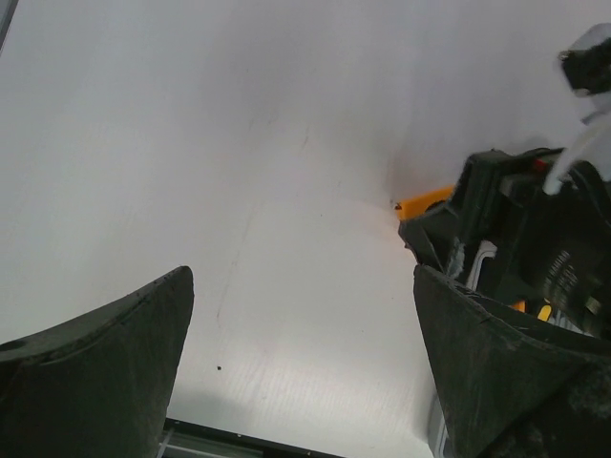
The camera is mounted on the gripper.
Measured at the fingertips, my distance to the orange tape measure at pixel (425, 201) is 214 mm.
